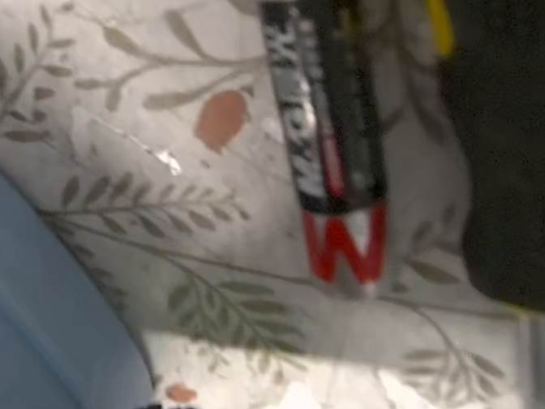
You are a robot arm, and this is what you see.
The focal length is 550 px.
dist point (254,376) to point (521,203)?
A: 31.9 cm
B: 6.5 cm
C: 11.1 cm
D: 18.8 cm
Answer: B: 6.5 cm
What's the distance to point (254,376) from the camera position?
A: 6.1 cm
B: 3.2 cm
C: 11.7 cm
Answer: C: 11.7 cm
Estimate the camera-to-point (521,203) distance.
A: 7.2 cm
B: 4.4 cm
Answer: A: 7.2 cm
